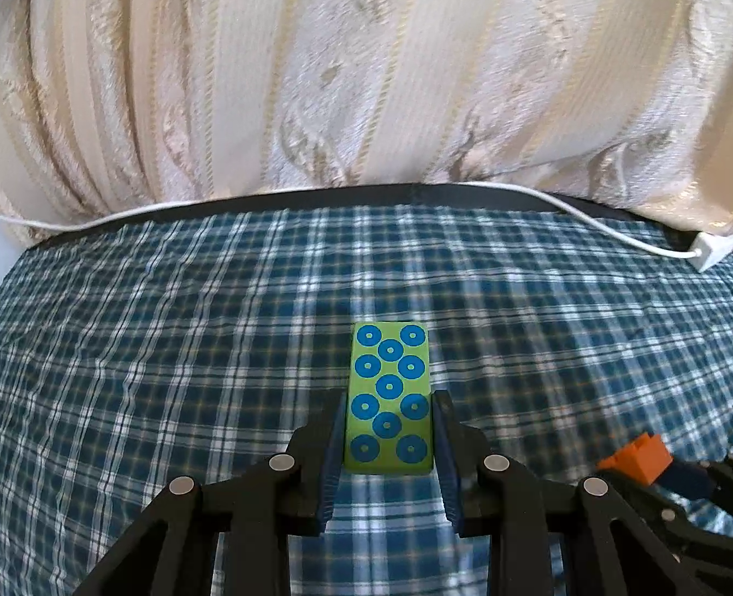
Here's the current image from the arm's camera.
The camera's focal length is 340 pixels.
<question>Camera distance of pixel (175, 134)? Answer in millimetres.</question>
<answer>Approximately 274 mm.</answer>
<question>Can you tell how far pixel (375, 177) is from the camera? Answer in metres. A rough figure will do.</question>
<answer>It's about 0.33 m away.</answer>
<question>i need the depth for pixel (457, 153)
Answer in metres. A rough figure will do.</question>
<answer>Looks like 0.30 m.</answer>
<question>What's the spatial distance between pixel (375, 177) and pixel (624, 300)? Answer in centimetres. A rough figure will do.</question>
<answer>Looks like 27 cm.</answer>
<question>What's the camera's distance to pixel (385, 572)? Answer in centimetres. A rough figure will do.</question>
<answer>11 cm from the camera.</answer>
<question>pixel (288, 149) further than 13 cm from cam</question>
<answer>yes</answer>
